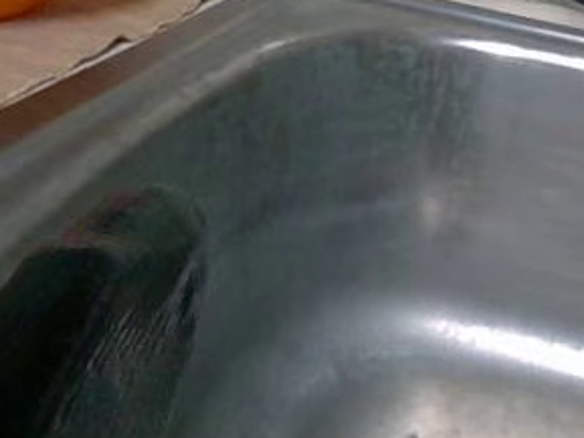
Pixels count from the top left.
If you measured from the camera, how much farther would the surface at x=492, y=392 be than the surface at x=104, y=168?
Roughly 19.0 cm.
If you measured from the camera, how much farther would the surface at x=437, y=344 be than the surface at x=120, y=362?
Roughly 36.1 cm.
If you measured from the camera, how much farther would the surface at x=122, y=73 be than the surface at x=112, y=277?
Roughly 20.7 cm.
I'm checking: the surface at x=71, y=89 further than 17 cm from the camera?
Yes.
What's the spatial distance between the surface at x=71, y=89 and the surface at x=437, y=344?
Roughly 25.2 cm.
